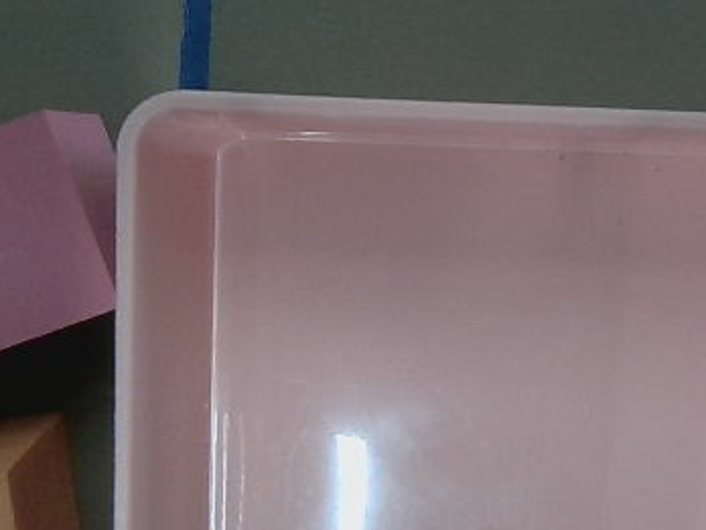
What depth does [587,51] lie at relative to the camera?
31.9 centimetres

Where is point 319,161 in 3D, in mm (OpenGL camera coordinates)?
(-11, 35, -320)

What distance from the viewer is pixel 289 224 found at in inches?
12.72

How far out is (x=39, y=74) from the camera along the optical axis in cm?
31.7

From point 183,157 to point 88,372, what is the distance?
0.098 m

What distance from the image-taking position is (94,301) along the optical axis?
269mm

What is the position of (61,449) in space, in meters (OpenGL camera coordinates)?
(-0.100, -0.063, -0.327)

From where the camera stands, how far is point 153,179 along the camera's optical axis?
0.790 ft

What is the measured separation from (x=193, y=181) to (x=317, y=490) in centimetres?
12.1

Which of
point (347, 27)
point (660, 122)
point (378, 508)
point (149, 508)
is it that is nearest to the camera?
point (660, 122)

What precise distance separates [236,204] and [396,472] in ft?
0.364

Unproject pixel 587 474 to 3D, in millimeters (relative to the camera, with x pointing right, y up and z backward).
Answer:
(85, -76, -338)

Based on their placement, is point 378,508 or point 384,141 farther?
point 378,508

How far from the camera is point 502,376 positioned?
332 millimetres

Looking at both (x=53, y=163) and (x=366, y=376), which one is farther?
(x=366, y=376)

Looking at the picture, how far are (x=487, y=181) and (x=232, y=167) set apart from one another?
0.288 feet

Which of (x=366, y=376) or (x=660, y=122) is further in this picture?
(x=366, y=376)

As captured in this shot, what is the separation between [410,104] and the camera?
0.222m

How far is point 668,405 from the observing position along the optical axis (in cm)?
33.5

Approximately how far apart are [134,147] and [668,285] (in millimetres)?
198

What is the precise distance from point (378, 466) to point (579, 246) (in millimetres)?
106

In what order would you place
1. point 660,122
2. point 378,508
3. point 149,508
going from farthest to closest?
1. point 378,508
2. point 149,508
3. point 660,122

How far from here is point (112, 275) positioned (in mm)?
272
